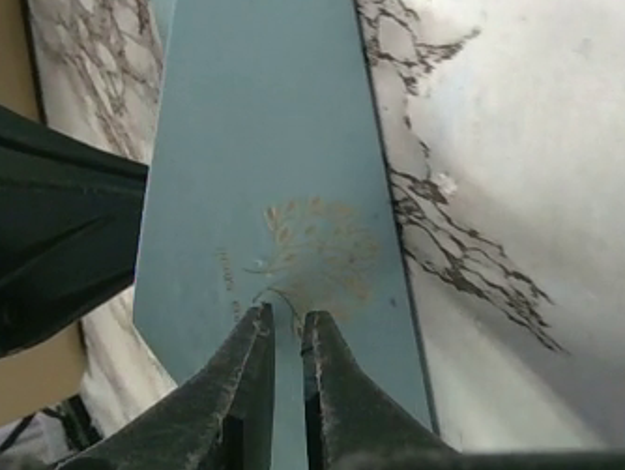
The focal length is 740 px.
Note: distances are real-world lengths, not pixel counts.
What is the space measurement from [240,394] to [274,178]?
0.055m

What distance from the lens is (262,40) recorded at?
14.5 centimetres

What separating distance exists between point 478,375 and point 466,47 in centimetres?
6.7

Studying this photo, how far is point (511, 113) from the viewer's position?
127mm

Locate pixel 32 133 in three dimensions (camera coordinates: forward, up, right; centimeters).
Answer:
(21.6, 3.0, -8.2)

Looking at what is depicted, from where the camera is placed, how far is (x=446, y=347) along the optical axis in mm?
160

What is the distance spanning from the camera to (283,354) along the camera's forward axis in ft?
0.495

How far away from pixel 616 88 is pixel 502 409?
0.071 meters

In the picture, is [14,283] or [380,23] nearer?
[380,23]

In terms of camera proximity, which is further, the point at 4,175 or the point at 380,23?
the point at 4,175

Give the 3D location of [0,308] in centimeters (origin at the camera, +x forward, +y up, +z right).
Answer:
(22.4, -2.2, -9.5)

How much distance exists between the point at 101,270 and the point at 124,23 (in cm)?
10.5

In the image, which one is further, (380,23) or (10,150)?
(10,150)

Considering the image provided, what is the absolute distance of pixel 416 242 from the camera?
0.160m

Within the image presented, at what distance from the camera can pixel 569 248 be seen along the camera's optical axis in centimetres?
12.4

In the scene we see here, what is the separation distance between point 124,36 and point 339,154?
16.8 cm

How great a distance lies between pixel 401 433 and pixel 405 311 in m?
0.077

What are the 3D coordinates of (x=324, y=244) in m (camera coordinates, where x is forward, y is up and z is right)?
(0.149, -0.002, 0.002)

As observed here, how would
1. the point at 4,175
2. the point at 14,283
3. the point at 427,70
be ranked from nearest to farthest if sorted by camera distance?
1. the point at 427,70
2. the point at 4,175
3. the point at 14,283

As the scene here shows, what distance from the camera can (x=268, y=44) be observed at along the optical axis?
145 millimetres

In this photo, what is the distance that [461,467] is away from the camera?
3.4 centimetres

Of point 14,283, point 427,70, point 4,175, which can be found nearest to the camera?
point 427,70

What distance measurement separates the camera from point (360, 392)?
99 mm
